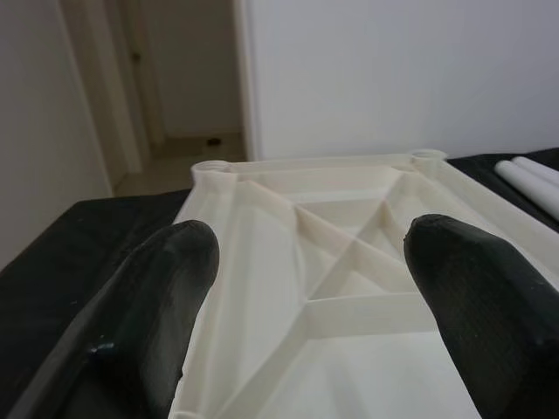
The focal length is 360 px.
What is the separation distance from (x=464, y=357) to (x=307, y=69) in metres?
0.475

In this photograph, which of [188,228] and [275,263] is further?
[275,263]

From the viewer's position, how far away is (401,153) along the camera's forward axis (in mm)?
555

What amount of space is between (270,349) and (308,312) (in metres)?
0.037

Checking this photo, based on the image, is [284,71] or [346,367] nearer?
[346,367]

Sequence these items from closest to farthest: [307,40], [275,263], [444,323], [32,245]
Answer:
[444,323]
[275,263]
[32,245]
[307,40]

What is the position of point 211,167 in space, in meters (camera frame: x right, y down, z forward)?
(-0.100, -0.063, 0.494)

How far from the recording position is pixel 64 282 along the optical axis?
1.036 feet

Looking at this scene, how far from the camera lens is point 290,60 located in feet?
1.584

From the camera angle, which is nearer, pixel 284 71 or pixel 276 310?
pixel 276 310

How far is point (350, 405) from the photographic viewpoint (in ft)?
0.593

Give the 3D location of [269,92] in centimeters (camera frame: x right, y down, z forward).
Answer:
(-2.0, -16.8, 49.4)

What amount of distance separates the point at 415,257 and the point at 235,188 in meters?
0.351

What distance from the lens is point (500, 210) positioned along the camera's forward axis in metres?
0.343

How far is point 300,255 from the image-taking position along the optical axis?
29.3 cm

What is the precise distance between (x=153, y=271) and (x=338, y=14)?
0.498 m

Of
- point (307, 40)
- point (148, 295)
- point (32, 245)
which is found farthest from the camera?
point (307, 40)

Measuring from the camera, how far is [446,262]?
0.266ft

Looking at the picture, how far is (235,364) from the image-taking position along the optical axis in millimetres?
200

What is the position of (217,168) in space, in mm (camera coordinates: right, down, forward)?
(-93, -62, 493)

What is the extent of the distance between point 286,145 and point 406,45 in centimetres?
22.0

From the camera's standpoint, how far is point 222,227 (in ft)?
1.116

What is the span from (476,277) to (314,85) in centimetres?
47.2
